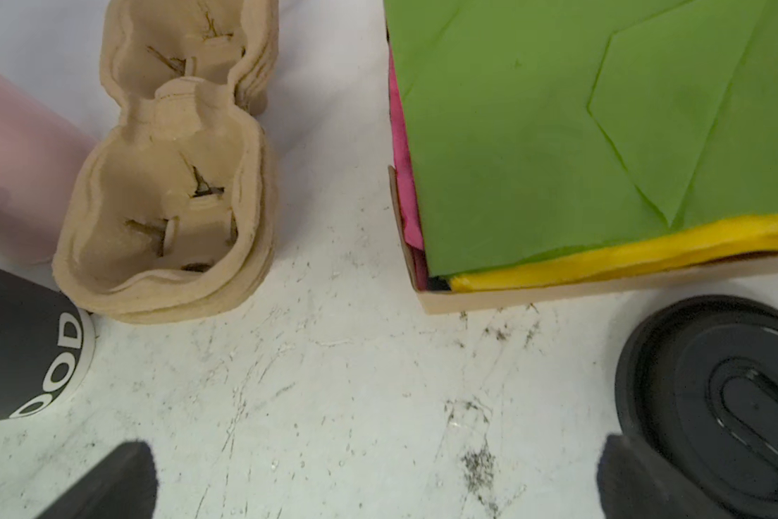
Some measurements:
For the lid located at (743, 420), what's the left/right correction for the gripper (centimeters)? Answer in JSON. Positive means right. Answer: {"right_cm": 15.0}
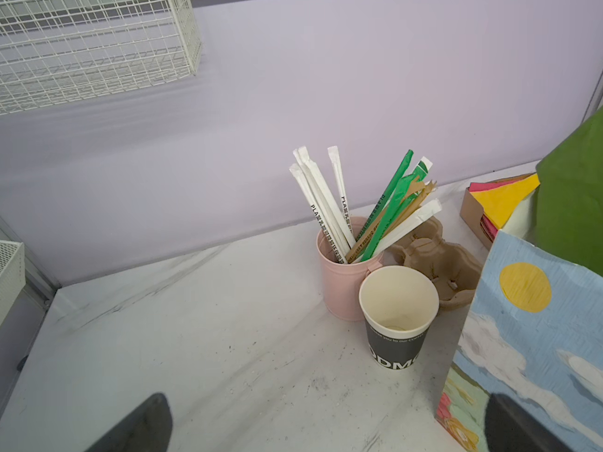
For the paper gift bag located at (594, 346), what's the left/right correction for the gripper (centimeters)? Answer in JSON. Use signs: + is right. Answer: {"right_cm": 14.3}
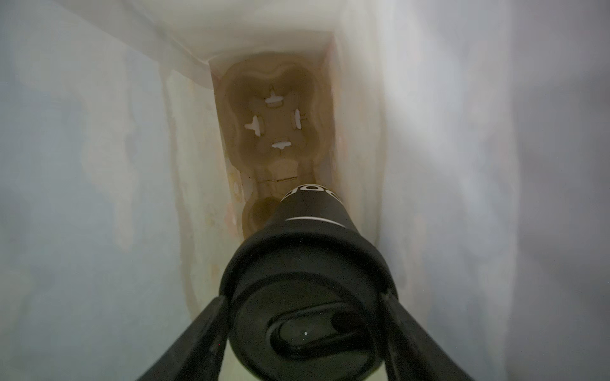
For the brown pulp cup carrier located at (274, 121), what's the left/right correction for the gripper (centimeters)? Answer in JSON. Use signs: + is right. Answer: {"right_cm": -2.8}
